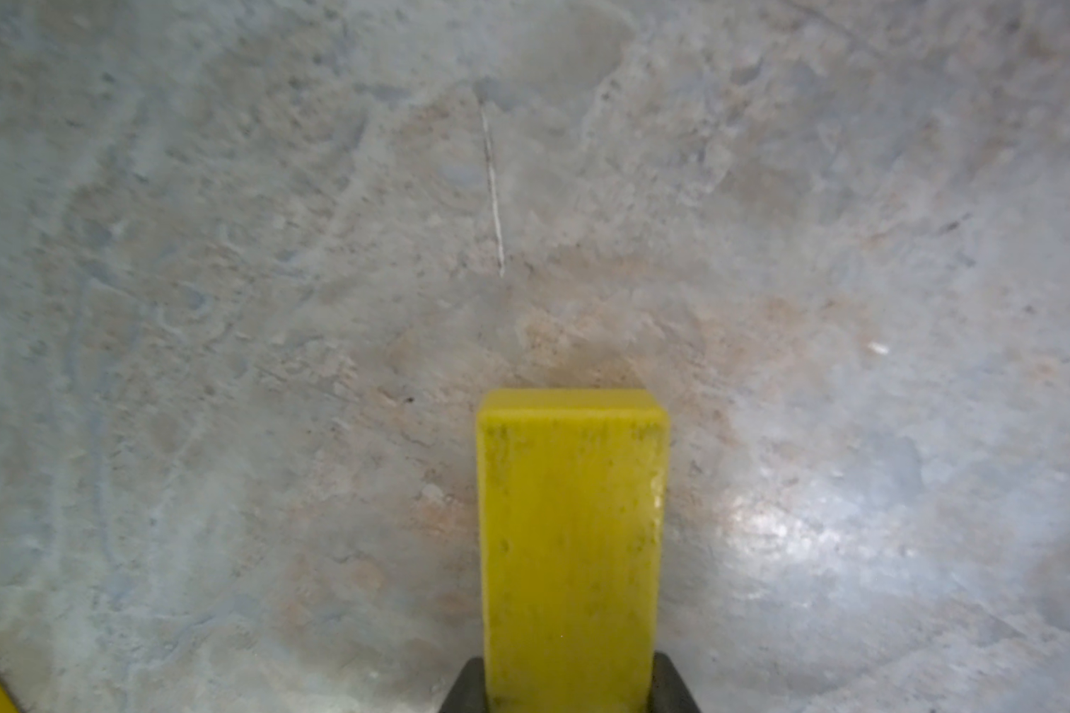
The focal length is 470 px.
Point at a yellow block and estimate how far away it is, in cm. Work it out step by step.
Pixel: (577, 699)
Endpoints: (483, 598), (656, 598)
Span in pixels = 656 - 483 = 173 px
Actual span ≈ 2.7 cm
Distance from the camera = focal length · actual span / span in pixels = 470 · 2.7 / 173 = 7.3 cm
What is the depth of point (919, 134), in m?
0.068
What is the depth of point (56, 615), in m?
0.101
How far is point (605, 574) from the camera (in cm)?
7.2
